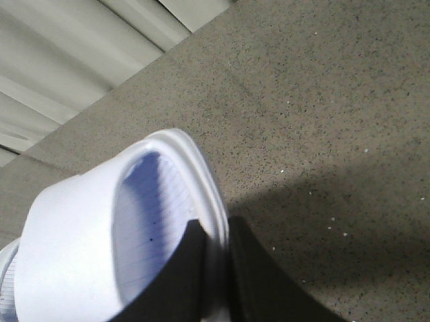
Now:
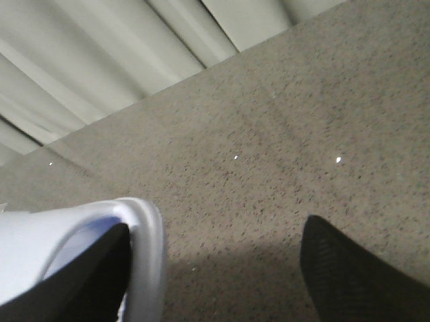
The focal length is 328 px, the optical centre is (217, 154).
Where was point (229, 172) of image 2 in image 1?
[205, 132]
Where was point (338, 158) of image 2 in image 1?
[288, 101]
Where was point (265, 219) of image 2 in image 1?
[241, 158]
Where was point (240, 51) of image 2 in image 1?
[193, 32]
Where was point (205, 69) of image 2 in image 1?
[165, 53]
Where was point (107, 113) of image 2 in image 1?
[78, 111]
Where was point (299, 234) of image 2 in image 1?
[269, 162]
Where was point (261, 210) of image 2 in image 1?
[237, 153]
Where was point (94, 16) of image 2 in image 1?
[53, 20]
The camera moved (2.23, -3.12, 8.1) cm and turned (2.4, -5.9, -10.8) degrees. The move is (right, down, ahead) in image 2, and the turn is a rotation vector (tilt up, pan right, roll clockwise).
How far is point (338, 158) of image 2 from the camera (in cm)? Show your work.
Match in image 1: (288, 101)
Lens distortion: small
Corrected for the turn = (288, 101) rotated by (-2.4, 5.9, 10.8) degrees = (331, 131)
Parallax in y = 131 - 158 = -27 px
Pixels from centre = 131 - 154 = -23 px
Depth = (focal length × move down - pixels from centre × move ahead) / parallax = (328 × (-3.12) - (-23) × 8.1) / (-27) = (-1023.36 - (-186.3)) / (-27) = -837.06 / (-27) = 31.0 cm
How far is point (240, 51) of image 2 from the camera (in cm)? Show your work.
Match in image 1: (193, 32)
Lens distortion: small
Corrected for the turn = (193, 32) rotated by (-2.4, 5.9, 10.8) degrees = (248, 48)
Parallax in x = 248 - 240 = 8 px, too small to triangulate
Depth by eye ≈ 55.3 cm
